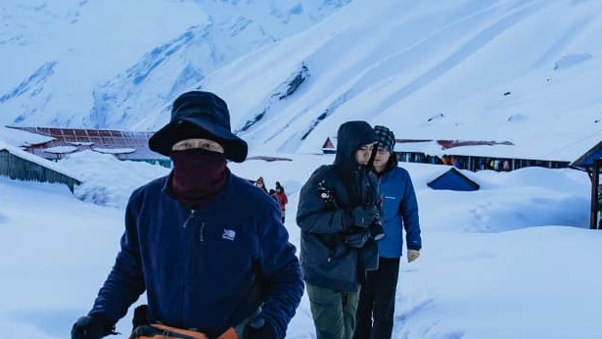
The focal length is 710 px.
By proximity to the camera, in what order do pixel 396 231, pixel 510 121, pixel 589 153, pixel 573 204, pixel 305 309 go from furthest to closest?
pixel 510 121 > pixel 573 204 > pixel 589 153 > pixel 305 309 > pixel 396 231

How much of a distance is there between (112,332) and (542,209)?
74.2 feet

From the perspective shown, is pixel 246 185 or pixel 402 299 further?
pixel 402 299

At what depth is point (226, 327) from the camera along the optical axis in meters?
3.26

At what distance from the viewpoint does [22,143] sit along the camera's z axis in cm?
5859

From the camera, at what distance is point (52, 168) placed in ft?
99.3

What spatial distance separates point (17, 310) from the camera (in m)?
7.76

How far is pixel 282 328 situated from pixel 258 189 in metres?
0.64

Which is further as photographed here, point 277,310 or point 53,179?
point 53,179

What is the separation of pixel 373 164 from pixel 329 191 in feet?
3.18

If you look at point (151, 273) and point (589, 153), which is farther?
point (589, 153)

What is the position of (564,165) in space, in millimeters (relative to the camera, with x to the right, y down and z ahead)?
(16978, -382, 48677)

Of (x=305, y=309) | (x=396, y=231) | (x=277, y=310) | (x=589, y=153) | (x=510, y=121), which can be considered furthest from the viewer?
(x=510, y=121)

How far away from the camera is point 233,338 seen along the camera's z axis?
10.3 ft

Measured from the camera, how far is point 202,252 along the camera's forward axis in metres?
3.22

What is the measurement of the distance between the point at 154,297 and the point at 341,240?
2161 mm

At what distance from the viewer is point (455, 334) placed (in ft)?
23.1

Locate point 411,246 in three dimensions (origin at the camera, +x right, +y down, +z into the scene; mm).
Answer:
(953, 666, 6462)

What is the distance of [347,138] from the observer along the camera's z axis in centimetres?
536

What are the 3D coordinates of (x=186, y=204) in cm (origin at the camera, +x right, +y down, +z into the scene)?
(-53, 16, 325)

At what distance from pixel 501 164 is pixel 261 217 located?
52.7m

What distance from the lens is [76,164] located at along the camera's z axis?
34089 mm

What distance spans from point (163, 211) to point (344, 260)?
7.28ft
